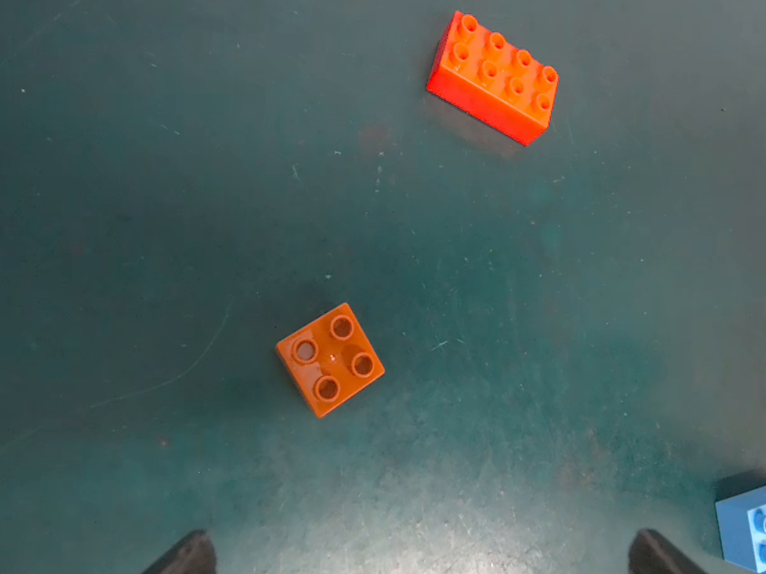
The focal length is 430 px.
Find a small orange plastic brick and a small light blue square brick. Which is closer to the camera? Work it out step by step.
Small orange plastic brick: at (488, 77), depth: about 20.8 cm
Small light blue square brick: at (764, 516), depth: about 23.1 cm
Compare the depths: 20.8 < 23.1
Answer: small orange plastic brick
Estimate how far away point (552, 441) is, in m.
0.21
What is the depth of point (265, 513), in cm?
16.5
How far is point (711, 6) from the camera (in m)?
0.30
